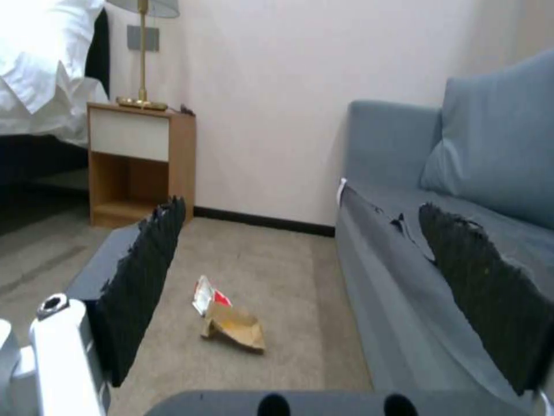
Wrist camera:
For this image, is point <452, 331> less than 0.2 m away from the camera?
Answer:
No.
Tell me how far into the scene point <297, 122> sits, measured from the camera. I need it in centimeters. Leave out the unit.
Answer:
153.5
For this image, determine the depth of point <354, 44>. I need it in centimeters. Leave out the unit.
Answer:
145.2
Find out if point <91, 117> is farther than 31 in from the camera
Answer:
Yes.
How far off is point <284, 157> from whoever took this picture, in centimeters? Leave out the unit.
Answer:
156.8
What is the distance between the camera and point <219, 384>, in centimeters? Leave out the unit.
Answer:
65.8
